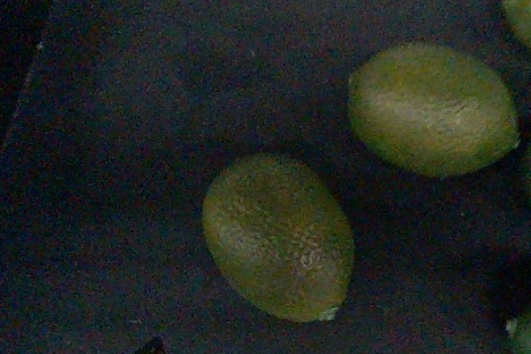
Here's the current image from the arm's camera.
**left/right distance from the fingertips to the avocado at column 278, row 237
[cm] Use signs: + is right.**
-3.1

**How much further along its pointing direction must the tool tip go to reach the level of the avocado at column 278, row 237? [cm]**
11.9

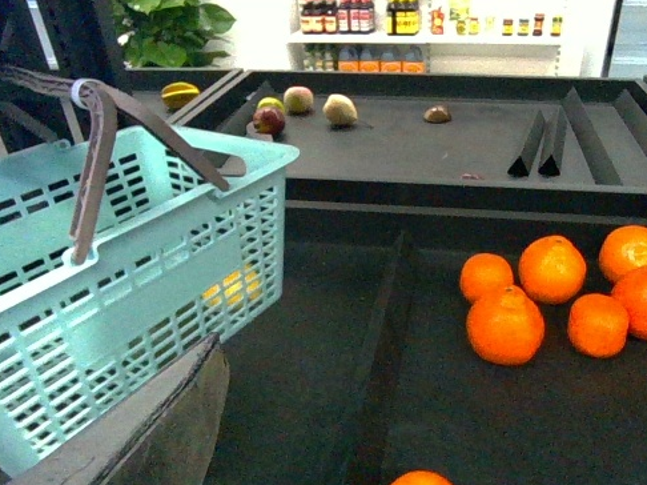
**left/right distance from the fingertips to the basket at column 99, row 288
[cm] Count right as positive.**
-23.3

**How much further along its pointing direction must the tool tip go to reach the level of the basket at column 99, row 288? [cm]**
25.1

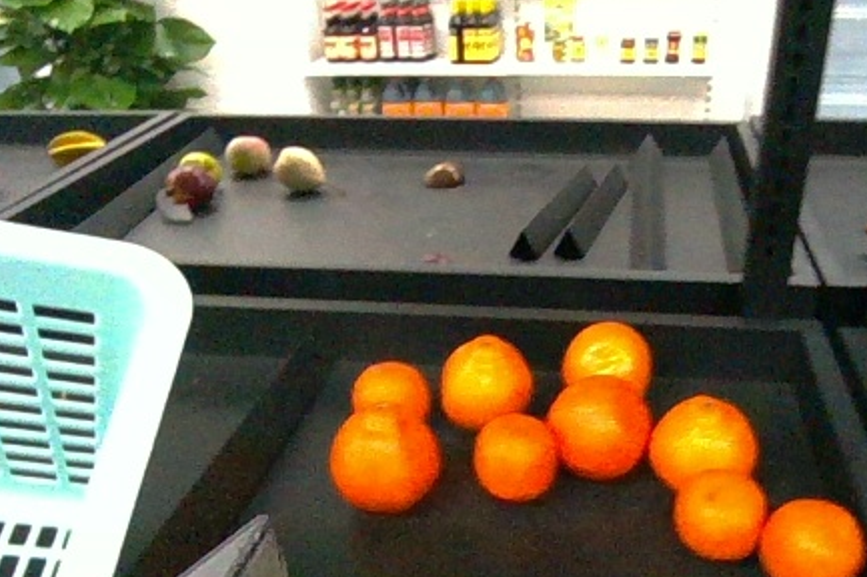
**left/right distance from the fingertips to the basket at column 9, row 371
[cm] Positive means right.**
-27.0

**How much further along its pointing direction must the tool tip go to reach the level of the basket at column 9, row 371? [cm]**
26.3

